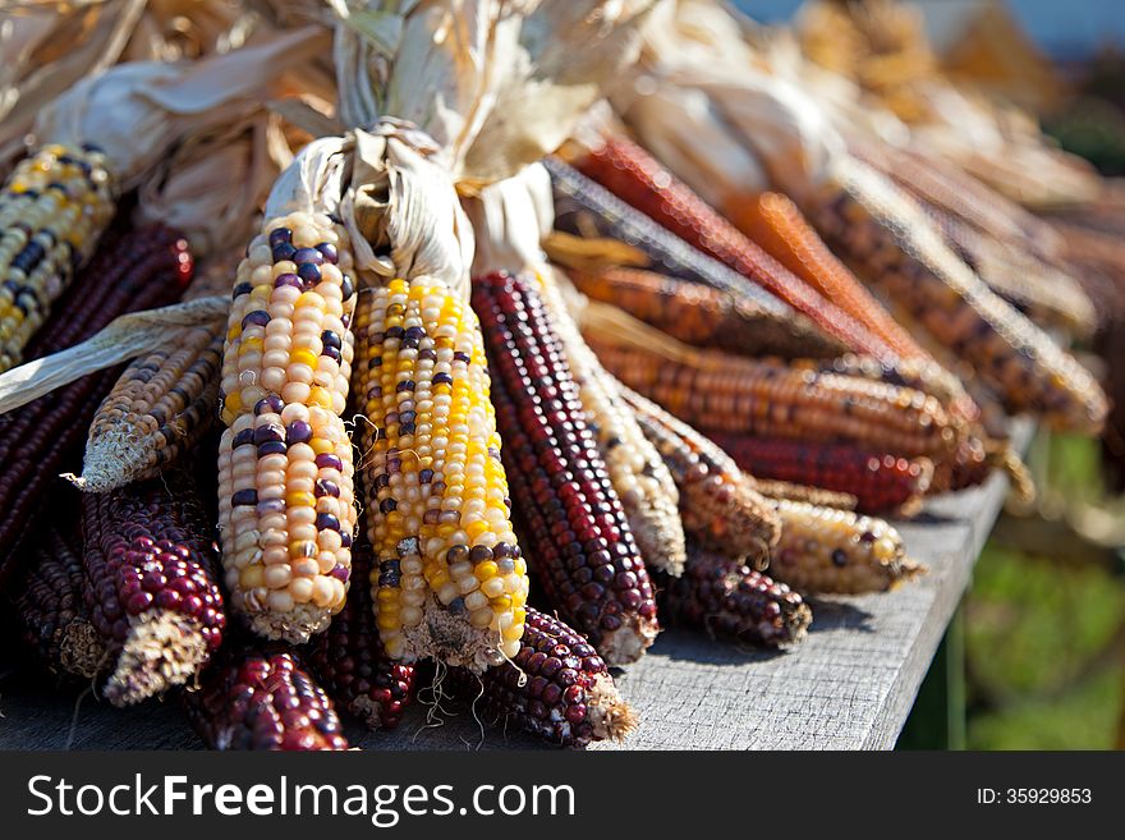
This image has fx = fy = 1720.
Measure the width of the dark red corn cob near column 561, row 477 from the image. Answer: 3.4 cm
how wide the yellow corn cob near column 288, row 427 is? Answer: 3.9 cm
